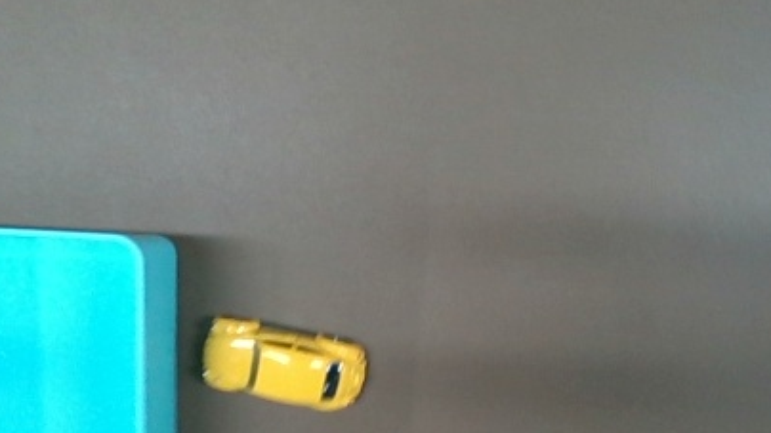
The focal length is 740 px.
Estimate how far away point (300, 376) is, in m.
0.466
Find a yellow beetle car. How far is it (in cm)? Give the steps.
Position in the image: (268, 361)
Opposite edges: (205, 348), (362, 380)
Size in the image = √((362 - 205)² + (380 - 348)²) = 160 px
True size ≈ 10.4 cm
Distance from the camera = focal length × true size / size in the image = 740 × 10.4 / 160 = 48.1 cm
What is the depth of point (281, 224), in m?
0.485
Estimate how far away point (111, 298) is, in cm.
49.8
